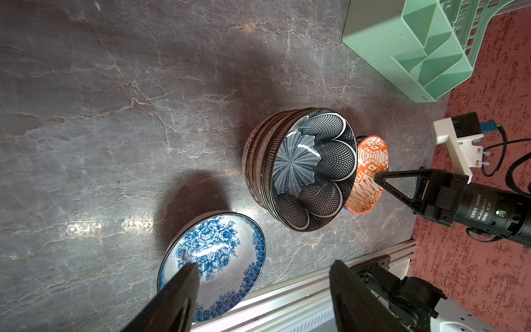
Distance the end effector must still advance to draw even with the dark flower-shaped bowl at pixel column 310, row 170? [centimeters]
14.1 cm.

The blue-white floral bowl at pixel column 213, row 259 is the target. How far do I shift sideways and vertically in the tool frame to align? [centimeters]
Left by 6.6 cm; down by 12.6 cm.

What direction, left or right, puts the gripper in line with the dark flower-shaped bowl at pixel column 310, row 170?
Right.

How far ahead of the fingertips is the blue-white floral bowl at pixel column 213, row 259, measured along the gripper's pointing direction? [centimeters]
10.4 cm.

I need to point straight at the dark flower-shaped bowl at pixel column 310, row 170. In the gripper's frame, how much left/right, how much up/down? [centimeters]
Right by 5.8 cm; down by 2.2 cm.

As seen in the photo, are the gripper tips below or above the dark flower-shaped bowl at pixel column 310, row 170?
Below.

